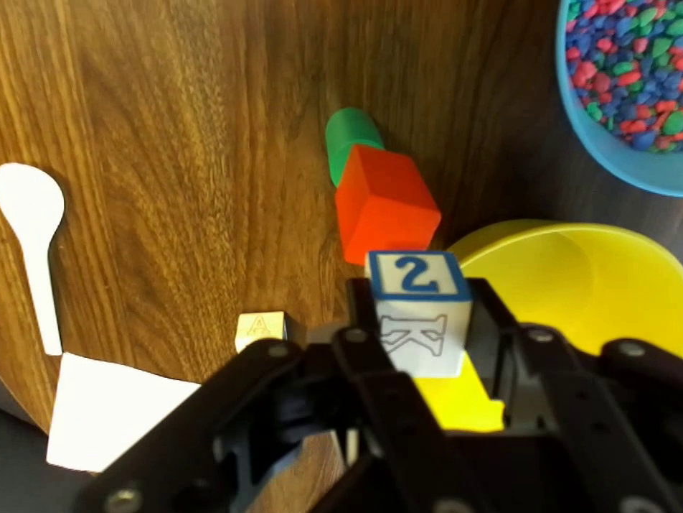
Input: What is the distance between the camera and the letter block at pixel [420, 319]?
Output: The distance between the lens and the letter block at pixel [420, 319] is 6.2 inches.
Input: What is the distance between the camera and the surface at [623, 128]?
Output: The distance between the lens and the surface at [623, 128] is 10.7 inches.
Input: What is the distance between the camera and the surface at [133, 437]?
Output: The distance between the lens and the surface at [133, 437] is 16.2 inches.
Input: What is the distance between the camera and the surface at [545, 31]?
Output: The distance between the lens and the surface at [545, 31] is 11.1 inches.
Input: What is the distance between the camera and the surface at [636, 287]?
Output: The distance between the lens and the surface at [636, 287] is 12.8 inches.
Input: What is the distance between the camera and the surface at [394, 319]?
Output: The distance between the lens and the surface at [394, 319] is 6.2 inches.
